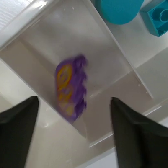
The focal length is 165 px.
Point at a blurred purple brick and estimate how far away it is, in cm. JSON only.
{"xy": [70, 86], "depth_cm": 17.0}
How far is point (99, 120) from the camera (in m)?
0.200
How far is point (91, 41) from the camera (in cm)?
20.1
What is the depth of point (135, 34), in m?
0.201
